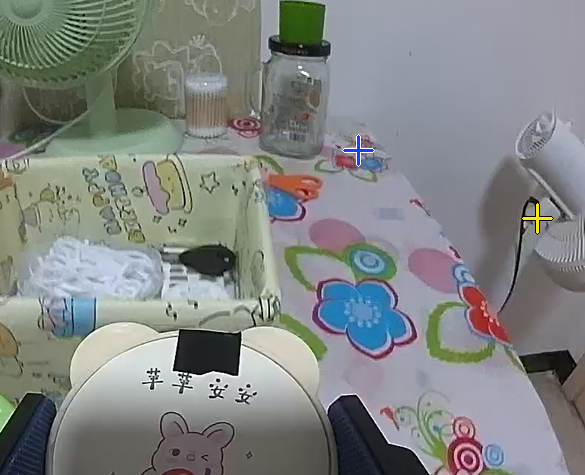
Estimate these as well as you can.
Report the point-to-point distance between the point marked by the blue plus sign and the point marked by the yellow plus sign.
32.5 cm

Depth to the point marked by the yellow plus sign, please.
66.2 cm

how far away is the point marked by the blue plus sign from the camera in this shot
59.4 cm

